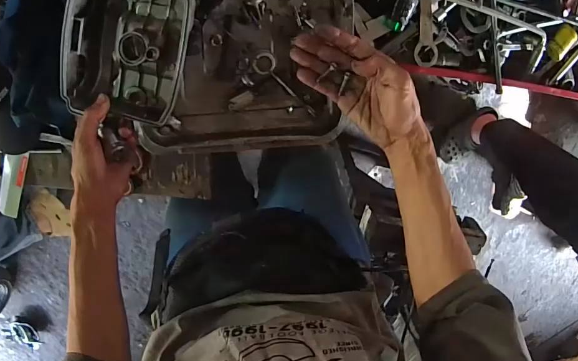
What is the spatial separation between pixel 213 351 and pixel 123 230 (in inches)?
49.89

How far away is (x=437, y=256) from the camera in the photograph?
0.386m

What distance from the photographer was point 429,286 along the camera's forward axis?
39.3cm

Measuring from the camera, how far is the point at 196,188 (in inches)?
23.04

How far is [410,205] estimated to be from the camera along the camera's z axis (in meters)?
0.409

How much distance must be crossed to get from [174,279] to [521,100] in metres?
1.366

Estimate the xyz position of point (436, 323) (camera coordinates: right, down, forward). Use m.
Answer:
(0.160, 0.161, 0.378)

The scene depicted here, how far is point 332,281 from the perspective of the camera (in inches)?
17.31

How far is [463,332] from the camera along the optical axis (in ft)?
1.069

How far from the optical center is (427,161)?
398 mm

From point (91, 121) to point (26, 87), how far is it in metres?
0.146

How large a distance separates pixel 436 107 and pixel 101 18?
1074 mm

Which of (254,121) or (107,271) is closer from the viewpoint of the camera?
(107,271)

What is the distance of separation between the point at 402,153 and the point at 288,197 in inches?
9.03

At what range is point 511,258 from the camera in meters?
1.632

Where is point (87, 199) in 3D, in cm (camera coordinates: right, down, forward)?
(-21.9, 2.6, 37.8)

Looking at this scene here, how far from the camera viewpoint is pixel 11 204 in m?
0.543

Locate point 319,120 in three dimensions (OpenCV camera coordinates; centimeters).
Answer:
(4.4, -8.6, 54.4)

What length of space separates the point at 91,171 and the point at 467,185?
1382mm
